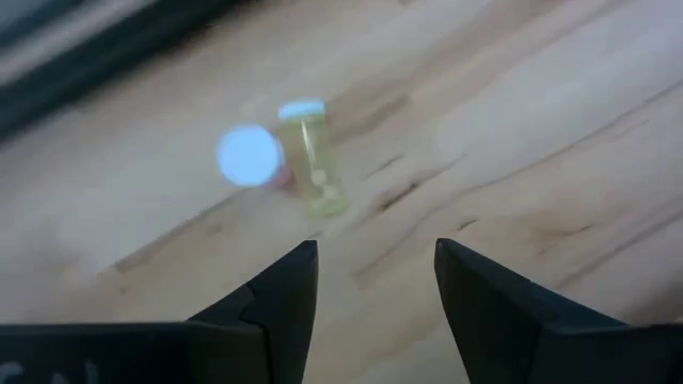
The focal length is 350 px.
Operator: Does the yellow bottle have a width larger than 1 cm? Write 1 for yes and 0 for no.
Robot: 1
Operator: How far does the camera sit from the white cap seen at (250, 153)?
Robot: 14.6 cm
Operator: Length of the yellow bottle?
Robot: 7.2 cm
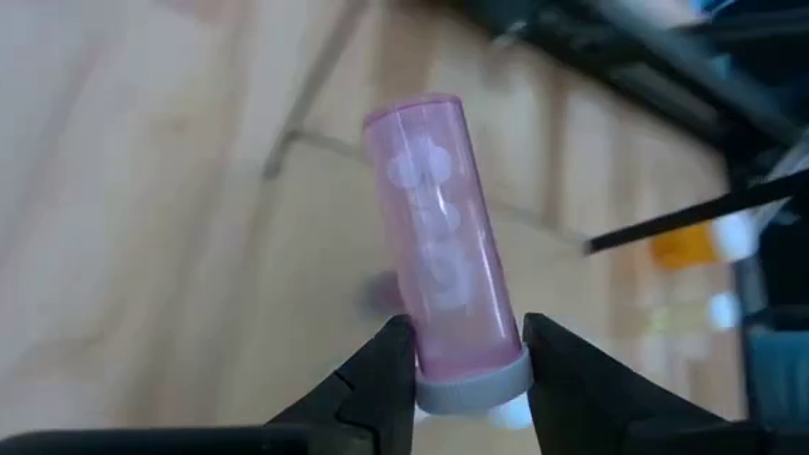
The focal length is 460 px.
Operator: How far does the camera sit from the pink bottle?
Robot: 9.1 cm
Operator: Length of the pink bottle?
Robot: 6.6 cm
